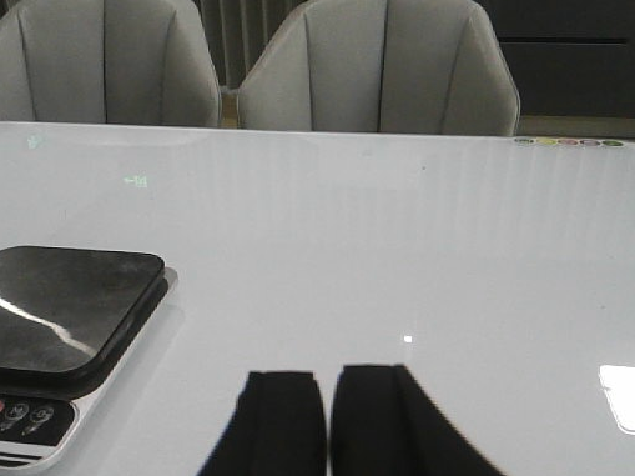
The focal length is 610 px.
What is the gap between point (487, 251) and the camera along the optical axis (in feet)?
1.80

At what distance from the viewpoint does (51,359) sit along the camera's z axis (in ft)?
1.16

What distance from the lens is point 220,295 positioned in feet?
1.58

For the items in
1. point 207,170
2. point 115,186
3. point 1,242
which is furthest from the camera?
point 207,170

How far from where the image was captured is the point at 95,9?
3.826 feet

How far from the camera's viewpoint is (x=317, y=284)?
1.635ft

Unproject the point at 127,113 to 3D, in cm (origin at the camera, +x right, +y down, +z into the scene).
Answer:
(-36.4, -23.9, 118.4)

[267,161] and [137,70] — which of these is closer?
[267,161]

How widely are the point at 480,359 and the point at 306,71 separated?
812 millimetres

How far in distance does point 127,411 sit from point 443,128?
843mm

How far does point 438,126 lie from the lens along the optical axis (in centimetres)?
109.2

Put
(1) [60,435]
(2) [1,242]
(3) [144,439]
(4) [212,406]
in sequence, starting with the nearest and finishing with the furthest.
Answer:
(1) [60,435] < (3) [144,439] < (4) [212,406] < (2) [1,242]

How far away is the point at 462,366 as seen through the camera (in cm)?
40.6

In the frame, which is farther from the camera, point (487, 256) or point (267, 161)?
point (267, 161)

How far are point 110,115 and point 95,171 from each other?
1.682ft

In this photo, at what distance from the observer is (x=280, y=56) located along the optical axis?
109.0 cm

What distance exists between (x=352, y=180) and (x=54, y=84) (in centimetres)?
74.3

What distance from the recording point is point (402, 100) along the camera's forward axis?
111.7 cm

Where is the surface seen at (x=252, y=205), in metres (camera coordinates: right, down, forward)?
(-0.068, -0.034, 0.641)

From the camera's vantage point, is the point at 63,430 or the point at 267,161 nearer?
the point at 63,430

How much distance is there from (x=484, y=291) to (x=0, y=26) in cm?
104.9

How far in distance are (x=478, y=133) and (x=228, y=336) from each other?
0.71 meters

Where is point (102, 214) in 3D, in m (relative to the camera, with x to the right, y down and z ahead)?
(-0.218, -0.024, 0.624)
